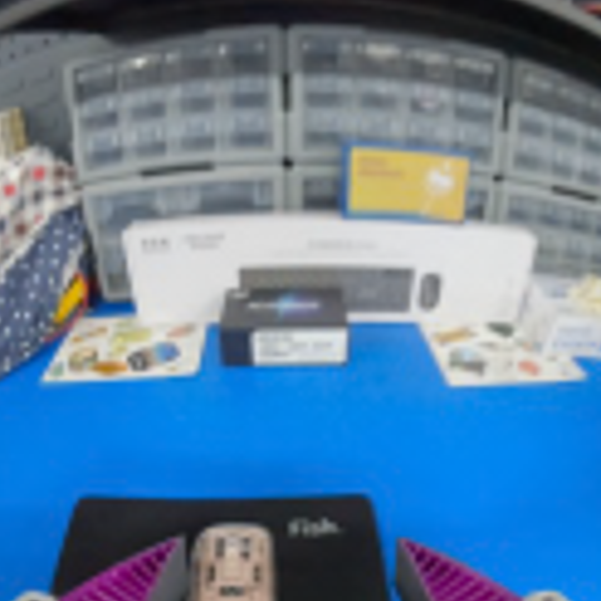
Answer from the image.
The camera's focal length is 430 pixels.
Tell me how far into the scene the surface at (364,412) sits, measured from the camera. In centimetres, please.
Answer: Approximately 42.1 centimetres.
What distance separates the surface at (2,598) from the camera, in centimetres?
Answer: Approximately 21.5 centimetres.
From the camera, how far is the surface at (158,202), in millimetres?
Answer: Approximately 552 millimetres.
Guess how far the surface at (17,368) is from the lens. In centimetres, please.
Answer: Approximately 49.1 centimetres.
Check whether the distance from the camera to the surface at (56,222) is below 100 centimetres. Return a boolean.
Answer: True
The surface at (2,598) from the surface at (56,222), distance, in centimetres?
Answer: Approximately 48.9 centimetres.
